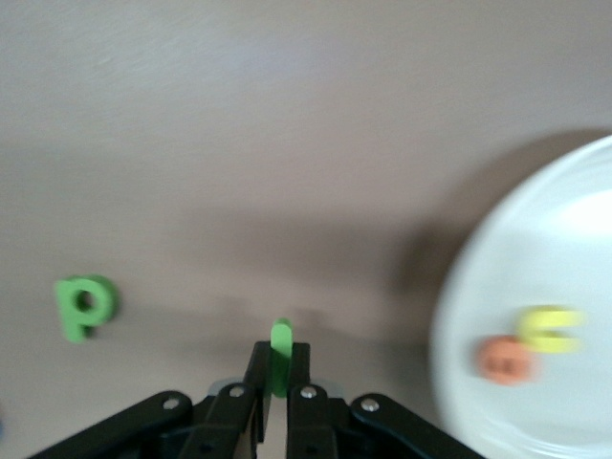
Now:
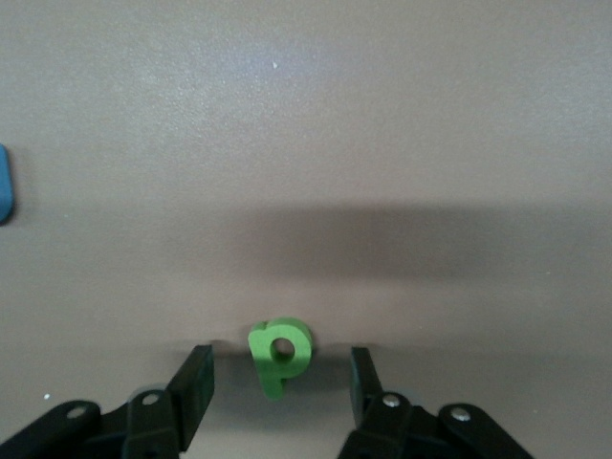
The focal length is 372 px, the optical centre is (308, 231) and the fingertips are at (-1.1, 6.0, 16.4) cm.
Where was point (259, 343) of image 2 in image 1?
[64, 292]
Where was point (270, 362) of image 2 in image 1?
[71, 310]
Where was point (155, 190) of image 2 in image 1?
out of view
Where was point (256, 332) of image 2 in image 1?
[63, 282]
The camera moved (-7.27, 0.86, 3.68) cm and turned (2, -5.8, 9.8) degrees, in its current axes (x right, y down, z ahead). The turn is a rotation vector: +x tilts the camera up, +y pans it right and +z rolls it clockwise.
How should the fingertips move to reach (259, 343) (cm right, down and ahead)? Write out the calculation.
In image 1: (64, 292)
Lens distortion: small
Without the rotation = (64, 292) rotated by (-2, 5.8, -9.8) degrees = (127, 337)
Parallax in x = 127 − 259 = -132 px
Pixels from centre = 127 − 308 = -181 px
Depth = (focal length × move right − pixels from centre × move ahead) ÷ parallax = (372 × (-7.27) − (-181) × 3.68) ÷ (-132) = (-2704.44 − (-666.08)) ÷ (-132) = -2038.36 ÷ (-132) = 15.4 cm
Right of the camera = (x − centre x) × depth ÷ focal length = (259 − 308) × 15.4 ÷ 372 = -2.0 cm
Down from the camera = (y − centre y) × depth ÷ focal length = (343 − 231) × 15.4 ÷ 372 = 4.6 cm
From the fingertips = (right, down, depth) − fingertips = (-2.0, 4.6, 15.4) − (-1.1, 6.0, 16.4) = (-0.9, -1.4, -1.0) cm
Between the fingers? maybe
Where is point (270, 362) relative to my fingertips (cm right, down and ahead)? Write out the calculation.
In image 1: (71, 310)
Lens distortion: small
Without the rotation = (71, 310) rotated by (-2, 5.8, -9.8) degrees = (136, 353)
Parallax in x = 136 − 270 = -134 px
Pixels from centre = 136 − 308 = -172 px
Depth = (focal length × move right − pixels from centre × move ahead) ÷ parallax = (372 × (-7.27) − (-172) × 3.68) ÷ (-134) = (-2704.44 − (-632.96)) ÷ (-134) = -2071.48 ÷ (-134) = 15.5 cm
Right of the camera = (x − centre x) × depth ÷ focal length = (270 − 308) × 15.5 ÷ 372 = -1.6 cm
Down from the camera = (y − centre y) × depth ÷ focal length = (362 − 231) × 15.5 ÷ 372 = 5.5 cm
From the fingertips = (right, down, depth) − fingertips = (-1.6, 5.5, 15.5) − (-1.1, 6.0, 16.4) = (-0.5, -0.5, -0.9) cm
Between the fingers? yes
